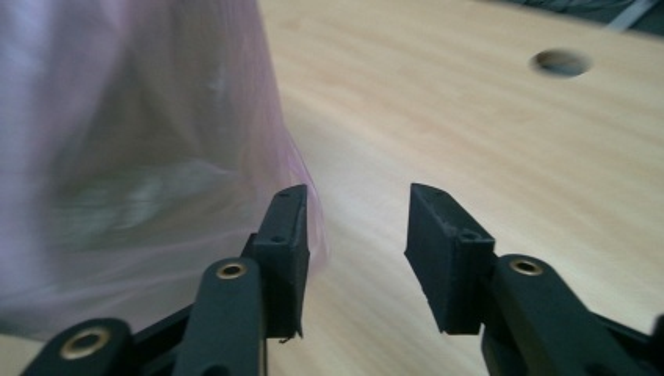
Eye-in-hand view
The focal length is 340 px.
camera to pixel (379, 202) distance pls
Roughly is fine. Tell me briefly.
Pixel (379, 202) appears at a camera distance of 26 cm.
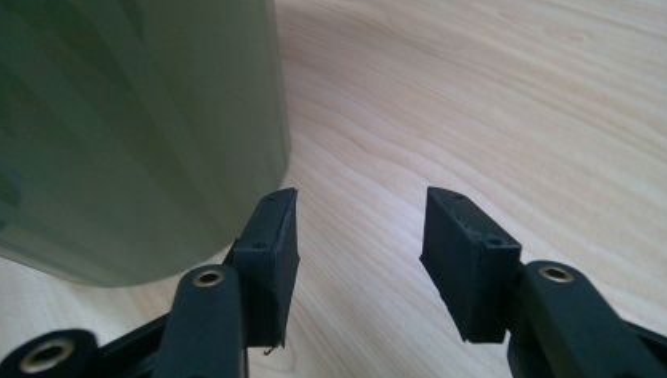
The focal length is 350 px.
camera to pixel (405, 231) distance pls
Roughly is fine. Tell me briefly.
Pixel (405, 231) appears at a camera distance of 18 cm.
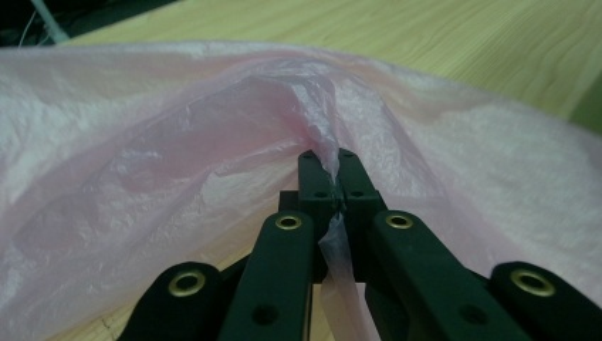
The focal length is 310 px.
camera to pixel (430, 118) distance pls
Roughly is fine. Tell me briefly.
Pixel (430, 118) appears at a camera distance of 23 cm.
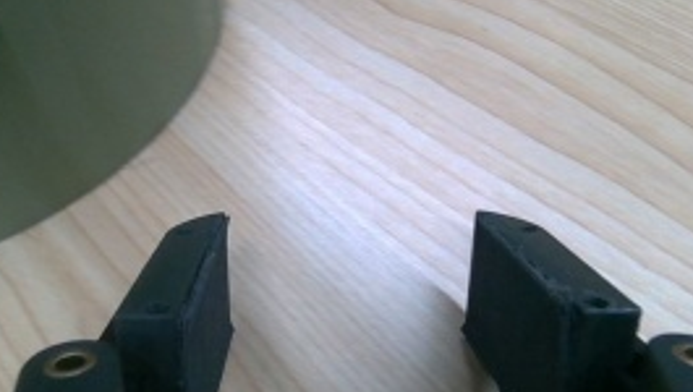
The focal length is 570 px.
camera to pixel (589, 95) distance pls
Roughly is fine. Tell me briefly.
Pixel (589, 95) appears at a camera distance of 15 cm.
